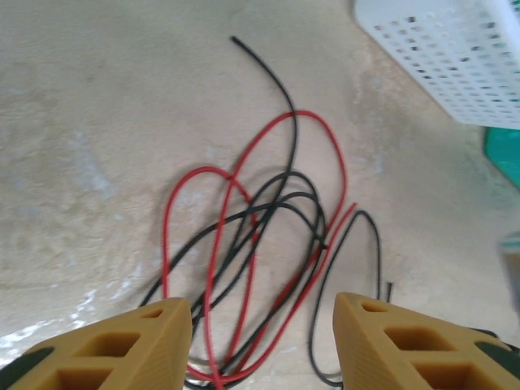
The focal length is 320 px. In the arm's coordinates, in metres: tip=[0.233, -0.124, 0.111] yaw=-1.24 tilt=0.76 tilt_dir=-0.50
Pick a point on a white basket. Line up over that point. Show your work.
White basket: pixel (457, 46)
Going straight down, the gripper lands at: (163, 260)
Error right in the picture: about 0.186 m
Error up in the picture: about 0.141 m
Picture right, in the arm's axes = (cos(yaw), sin(yaw)) = (cos(-1.24), sin(-1.24)) = (0.325, -0.946)
Picture up, in the arm's axes = (-sin(yaw), cos(yaw)) = (0.946, 0.325)
Move = error right * picture right + error up * picture up = 0.186 * (0.325, -0.946) + 0.141 * (0.946, 0.325) = (0.194, -0.130) m
Goal = tip + move = (0.233, -0.124) + (0.194, -0.130) = (0.427, -0.254) m
Distance to move = sqrt(0.194^2 + (-0.130)^2) = 0.234 m
Already lined up (within 0.02 m)? 0.234 >= 0.02, so no
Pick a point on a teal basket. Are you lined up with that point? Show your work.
Teal basket: pixel (502, 141)
Going straight down, the gripper lands at: (163, 260)
Error right in the picture: about 0.394 m
Error up in the picture: about 0.103 m
Picture right, in the arm's axes = (cos(yaw), sin(yaw)) = (cos(-1.24), sin(-1.24)) = (0.325, -0.946)
Picture up, in the arm's axes = (-sin(yaw), cos(yaw)) = (0.946, 0.325)
Move = error right * picture right + error up * picture up = 0.394 * (0.325, -0.946) + 0.103 * (0.946, 0.325) = (0.225, -0.339) m
Goal = tip + move = (0.233, -0.124) + (0.225, -0.339) = (0.458, -0.463) m
Distance to move = sqrt(0.225^2 + (-0.339)^2) = 0.407 m
Lined up (within 0.02 m)? 0.407 >= 0.02, so no
